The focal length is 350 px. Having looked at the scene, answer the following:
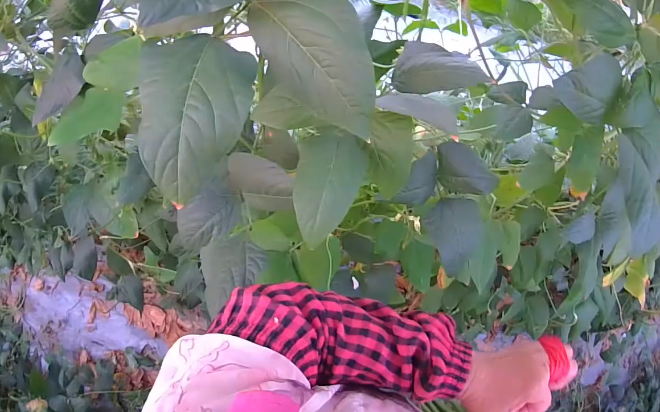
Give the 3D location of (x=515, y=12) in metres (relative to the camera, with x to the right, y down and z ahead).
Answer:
(0.271, -0.260, 0.389)

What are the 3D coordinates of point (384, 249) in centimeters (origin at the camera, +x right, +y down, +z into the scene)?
(10.6, 8.8, 68.5)

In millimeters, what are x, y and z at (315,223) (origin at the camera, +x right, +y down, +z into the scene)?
(-12, 14, 285)

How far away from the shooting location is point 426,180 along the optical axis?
0.401 meters

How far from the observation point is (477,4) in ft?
1.299

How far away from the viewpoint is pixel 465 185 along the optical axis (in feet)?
1.315

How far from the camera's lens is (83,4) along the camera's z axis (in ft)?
0.804

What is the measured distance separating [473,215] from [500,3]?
0.300 metres

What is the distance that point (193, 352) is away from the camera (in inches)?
9.51

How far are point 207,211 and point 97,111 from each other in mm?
173

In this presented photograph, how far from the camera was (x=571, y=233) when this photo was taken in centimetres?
34.9

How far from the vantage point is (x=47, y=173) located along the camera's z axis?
0.476 m

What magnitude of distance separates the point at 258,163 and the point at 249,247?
94mm

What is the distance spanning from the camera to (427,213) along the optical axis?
15.59 inches

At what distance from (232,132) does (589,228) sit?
1.390ft

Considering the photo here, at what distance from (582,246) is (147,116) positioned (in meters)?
0.593

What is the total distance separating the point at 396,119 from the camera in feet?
1.002

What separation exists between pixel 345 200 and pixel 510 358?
22.2 cm
